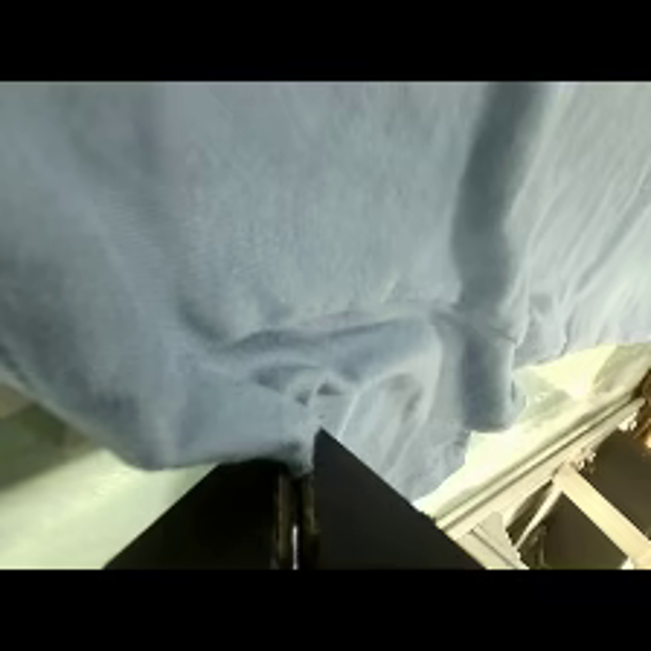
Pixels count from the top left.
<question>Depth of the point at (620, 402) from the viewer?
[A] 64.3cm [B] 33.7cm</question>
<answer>A</answer>
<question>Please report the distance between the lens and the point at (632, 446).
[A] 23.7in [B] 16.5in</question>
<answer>A</answer>
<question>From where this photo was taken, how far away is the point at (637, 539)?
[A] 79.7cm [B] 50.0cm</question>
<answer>B</answer>
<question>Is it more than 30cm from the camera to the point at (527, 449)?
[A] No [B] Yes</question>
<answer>B</answer>
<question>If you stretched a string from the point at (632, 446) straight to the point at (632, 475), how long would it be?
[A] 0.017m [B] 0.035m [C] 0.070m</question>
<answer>B</answer>
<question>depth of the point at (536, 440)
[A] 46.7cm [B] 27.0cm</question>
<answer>A</answer>
